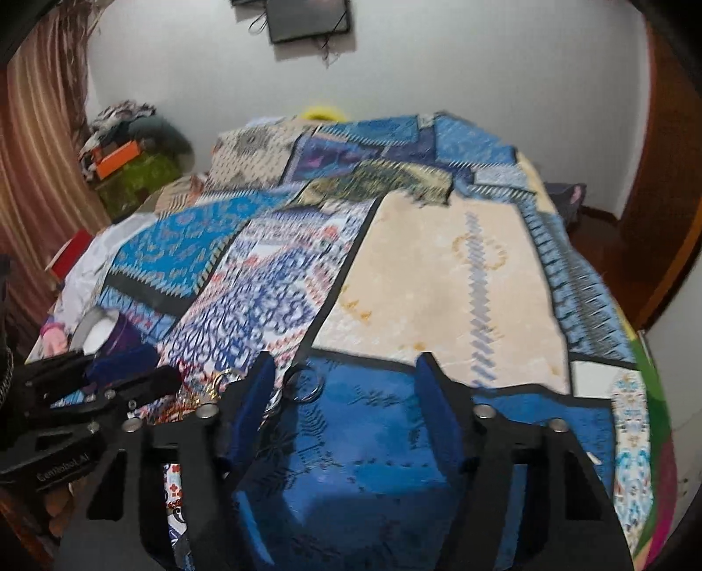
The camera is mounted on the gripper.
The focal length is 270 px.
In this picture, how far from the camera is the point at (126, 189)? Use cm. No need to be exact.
111 cm
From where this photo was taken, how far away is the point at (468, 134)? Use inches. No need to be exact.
21 in
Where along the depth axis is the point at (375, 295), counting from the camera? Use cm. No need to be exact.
18 cm
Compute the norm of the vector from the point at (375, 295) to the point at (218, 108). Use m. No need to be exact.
1.64 m
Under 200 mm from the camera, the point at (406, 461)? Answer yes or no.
yes
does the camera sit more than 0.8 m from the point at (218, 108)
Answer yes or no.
yes
